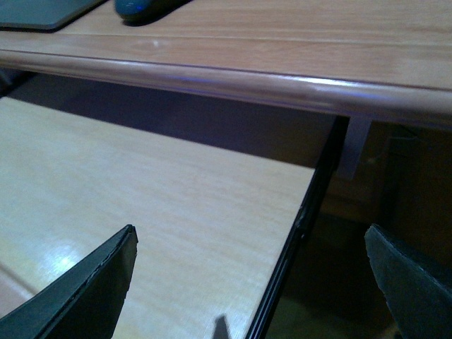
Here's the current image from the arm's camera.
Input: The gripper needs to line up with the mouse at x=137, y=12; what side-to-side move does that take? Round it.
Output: left 10 cm
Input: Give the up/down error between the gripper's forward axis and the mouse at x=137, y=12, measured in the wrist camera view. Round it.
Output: up 7 cm
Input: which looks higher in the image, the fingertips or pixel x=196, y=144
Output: pixel x=196, y=144
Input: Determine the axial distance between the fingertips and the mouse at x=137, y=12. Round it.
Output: 26 cm
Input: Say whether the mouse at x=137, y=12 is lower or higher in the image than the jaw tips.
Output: higher
